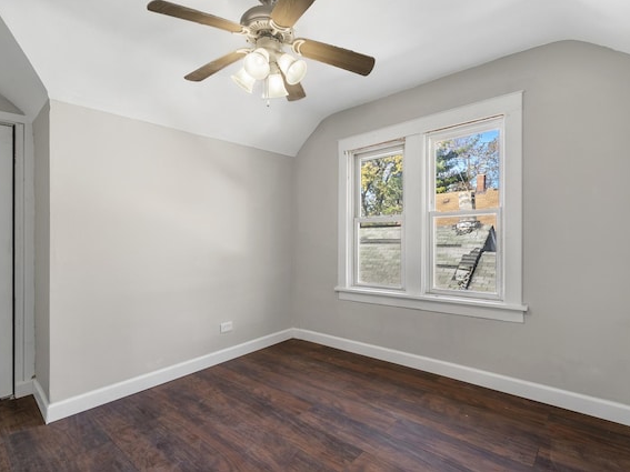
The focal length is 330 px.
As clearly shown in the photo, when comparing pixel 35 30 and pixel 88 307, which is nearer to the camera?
pixel 35 30

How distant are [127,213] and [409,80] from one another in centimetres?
264

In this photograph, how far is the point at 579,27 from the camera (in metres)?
2.10

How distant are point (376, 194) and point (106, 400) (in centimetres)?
294

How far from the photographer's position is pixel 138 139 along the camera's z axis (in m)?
2.71

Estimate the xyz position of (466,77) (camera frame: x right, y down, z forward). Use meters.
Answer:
(1.26, -1.33, 2.75)

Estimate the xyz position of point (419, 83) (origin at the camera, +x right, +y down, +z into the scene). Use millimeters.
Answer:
(946, -1378, 2989)

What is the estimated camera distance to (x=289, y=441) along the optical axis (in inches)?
79.6

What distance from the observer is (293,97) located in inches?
87.9

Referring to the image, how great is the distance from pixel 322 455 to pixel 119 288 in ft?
6.35

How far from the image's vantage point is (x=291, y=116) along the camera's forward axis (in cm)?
351

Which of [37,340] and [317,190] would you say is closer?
[37,340]

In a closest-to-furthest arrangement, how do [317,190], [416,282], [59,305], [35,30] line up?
[35,30]
[59,305]
[416,282]
[317,190]

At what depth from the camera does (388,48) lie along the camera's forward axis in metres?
2.42

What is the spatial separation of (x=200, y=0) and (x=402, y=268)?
259 cm

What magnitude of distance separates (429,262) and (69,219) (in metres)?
2.91

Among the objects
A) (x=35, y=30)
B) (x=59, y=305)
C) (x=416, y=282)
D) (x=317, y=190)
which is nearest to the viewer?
(x=35, y=30)

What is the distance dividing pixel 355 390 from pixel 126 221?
7.48 feet

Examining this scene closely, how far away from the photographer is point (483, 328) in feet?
8.76

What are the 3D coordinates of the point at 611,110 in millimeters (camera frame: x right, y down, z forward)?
(1957, -828, 2171)

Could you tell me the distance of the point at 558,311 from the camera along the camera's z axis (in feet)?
7.72

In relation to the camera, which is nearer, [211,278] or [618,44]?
[618,44]

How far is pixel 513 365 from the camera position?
253 centimetres
